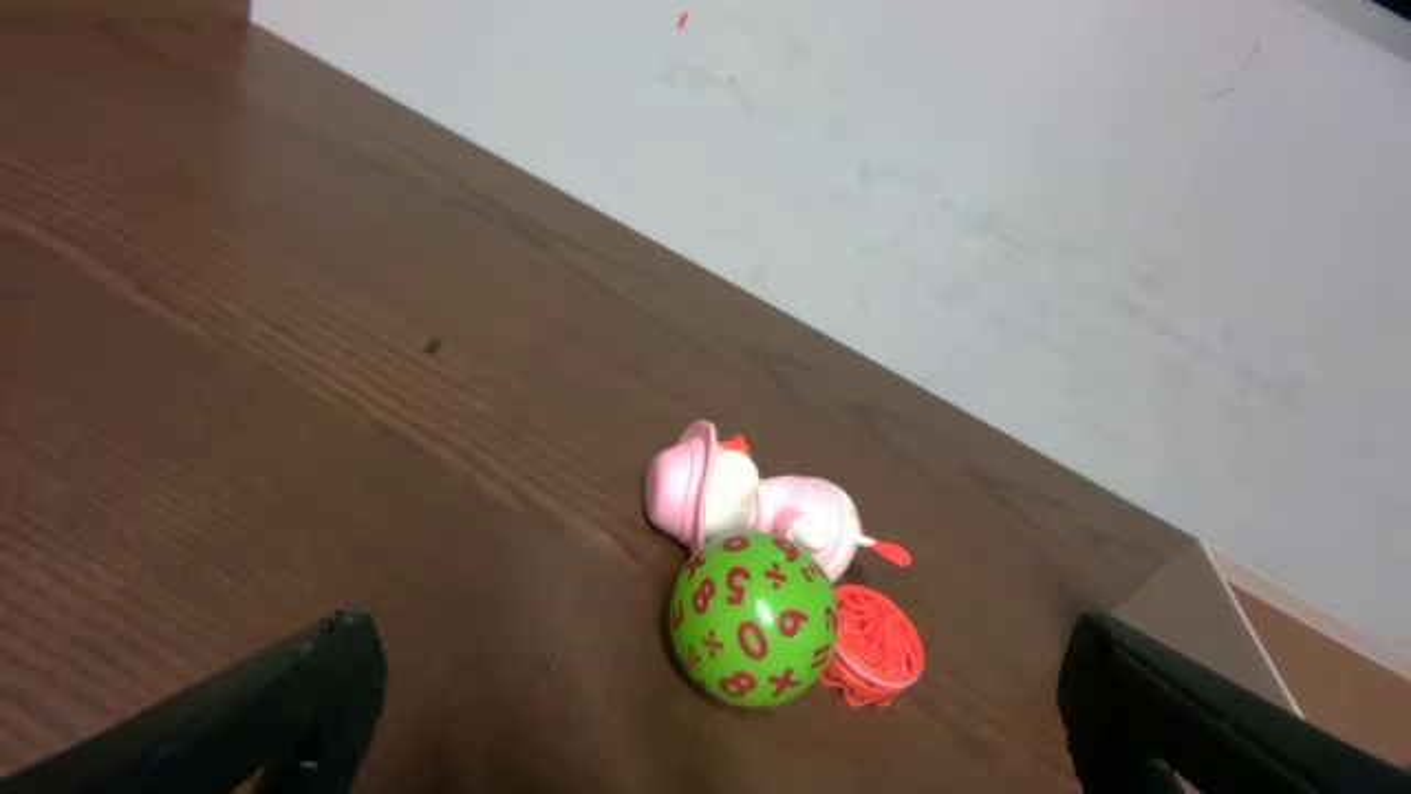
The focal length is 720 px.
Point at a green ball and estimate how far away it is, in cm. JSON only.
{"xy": [752, 616], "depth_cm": 25.2}
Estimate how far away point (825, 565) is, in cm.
33.0
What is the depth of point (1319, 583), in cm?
62.7
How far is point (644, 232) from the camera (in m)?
0.620
